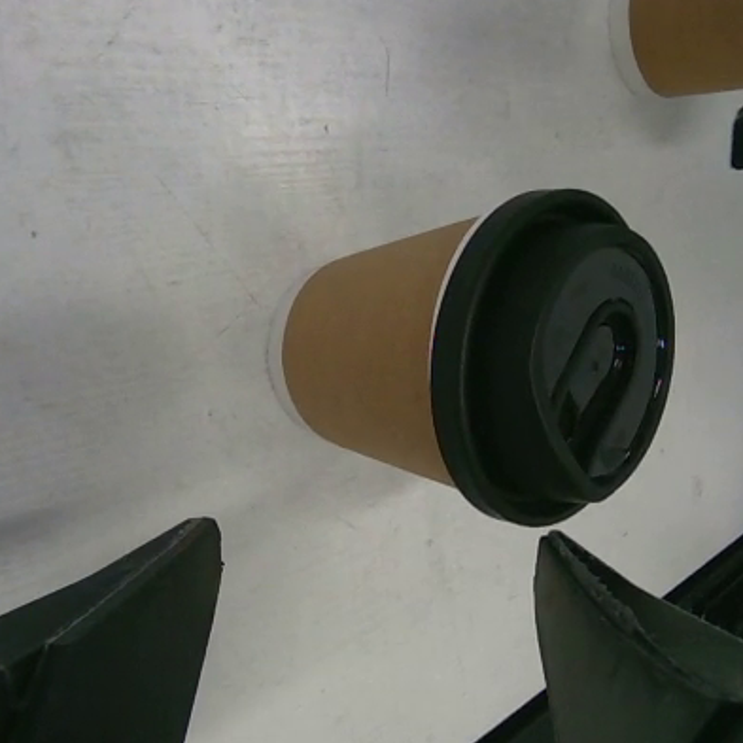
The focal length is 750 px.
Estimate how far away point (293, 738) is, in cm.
27.2
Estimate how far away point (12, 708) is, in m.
0.072
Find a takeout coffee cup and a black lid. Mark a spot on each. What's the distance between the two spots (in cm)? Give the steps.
Takeout coffee cup: pixel (484, 354), depth ≈ 17.2 cm
Black lid: pixel (551, 343), depth ≈ 16.9 cm
Offset across the image ≈ 1.5 cm
Depth offset = 17.2 − 16.9 = 0.3 cm
Straight-line distance = √(offset across the image² + depth offset²) = √(1.5² + 0.3²) = 1.5 cm
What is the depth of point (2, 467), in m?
0.195
